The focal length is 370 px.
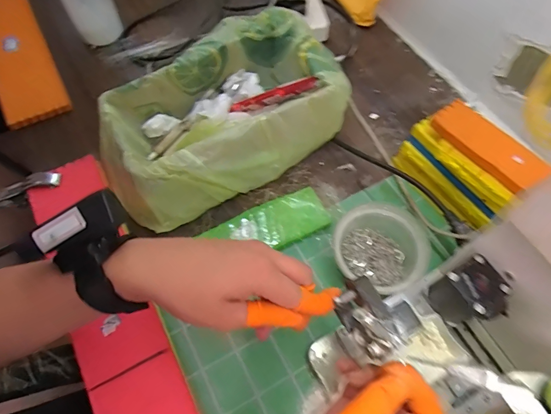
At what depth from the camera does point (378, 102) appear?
21.49 inches

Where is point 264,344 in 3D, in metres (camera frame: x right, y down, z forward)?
(-0.012, 0.143, 0.381)

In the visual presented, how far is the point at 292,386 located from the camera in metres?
0.37

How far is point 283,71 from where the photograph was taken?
462mm

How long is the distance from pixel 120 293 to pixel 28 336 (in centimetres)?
10.1

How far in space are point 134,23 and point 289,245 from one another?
1.492 ft

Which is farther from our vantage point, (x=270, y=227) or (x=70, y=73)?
(x=70, y=73)

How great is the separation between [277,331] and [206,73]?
1.029ft

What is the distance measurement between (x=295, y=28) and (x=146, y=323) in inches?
14.26

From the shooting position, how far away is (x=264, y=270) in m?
0.28

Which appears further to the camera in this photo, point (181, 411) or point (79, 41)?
point (79, 41)

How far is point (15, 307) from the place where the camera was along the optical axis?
0.950ft

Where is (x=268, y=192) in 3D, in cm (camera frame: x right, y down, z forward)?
(-0.8, -1.8, 46.2)

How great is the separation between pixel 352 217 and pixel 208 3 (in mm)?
461

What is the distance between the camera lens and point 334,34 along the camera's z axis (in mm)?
591

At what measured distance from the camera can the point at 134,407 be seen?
338 mm

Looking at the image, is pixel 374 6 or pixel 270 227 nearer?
pixel 270 227

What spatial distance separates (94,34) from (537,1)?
2.016 feet

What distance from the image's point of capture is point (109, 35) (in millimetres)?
618

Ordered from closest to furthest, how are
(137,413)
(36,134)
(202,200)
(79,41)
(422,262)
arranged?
(137,413) → (422,262) → (202,200) → (79,41) → (36,134)

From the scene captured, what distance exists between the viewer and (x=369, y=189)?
478 millimetres

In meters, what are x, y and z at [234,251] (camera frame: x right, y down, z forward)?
(-0.032, 0.034, 0.282)

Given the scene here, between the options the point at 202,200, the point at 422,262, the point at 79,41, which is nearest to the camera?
the point at 422,262
